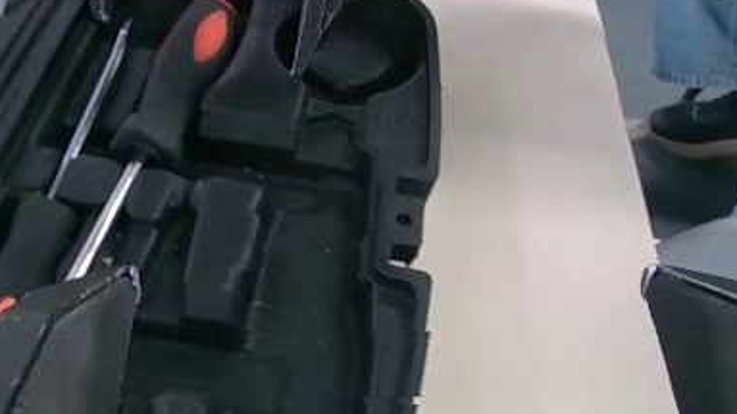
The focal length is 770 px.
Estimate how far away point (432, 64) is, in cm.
28.1
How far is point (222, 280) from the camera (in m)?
0.223
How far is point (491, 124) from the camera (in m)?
0.305
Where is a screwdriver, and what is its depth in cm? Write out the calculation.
Pixel: (45, 222)
Edges: (24, 196), (75, 226)
Apparent span = sqrt((75 - 24)^2 + (226 - 196)^2) = 59 px
Physical span ≈ 1.9 cm
Depth = focal length * physical span / apparent span = 770 * 1.9 / 59 = 24.8 cm
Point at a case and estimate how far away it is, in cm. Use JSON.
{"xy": [279, 337], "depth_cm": 23.2}
